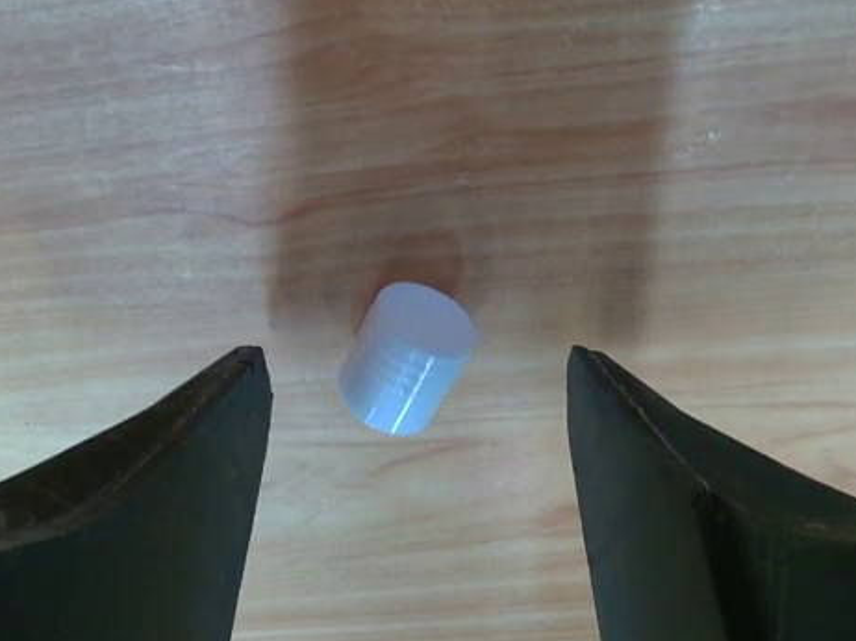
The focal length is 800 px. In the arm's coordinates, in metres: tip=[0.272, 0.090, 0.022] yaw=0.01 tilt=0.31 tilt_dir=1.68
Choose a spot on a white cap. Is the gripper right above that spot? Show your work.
White cap: pixel (410, 352)
Going straight down, the gripper lands at: (384, 365)
Offset right in the image ≈ 0.005 m
Offset up in the image ≈ 0.010 m
Image right, in the arm's axes = (cos(yaw), sin(yaw)) = (cos(0.01), sin(0.01)) = (1.000, 0.010)
Image up, in the arm's axes = (-sin(yaw), cos(yaw)) = (-0.010, 1.000)
Move = offset right * image right + offset up * image up = 0.005 * (1.000, 0.010) + 0.010 * (-0.010, 1.000) = (0.005, 0.010) m
Goal = tip + move = (0.272, 0.090) + (0.005, 0.010) = (0.277, 0.100) m
Distance to move = sqrt(0.005^2 + 0.010^2) = 0.011 m
Lined up (within 0.02 m)? 0.011 < 0.02, so yes
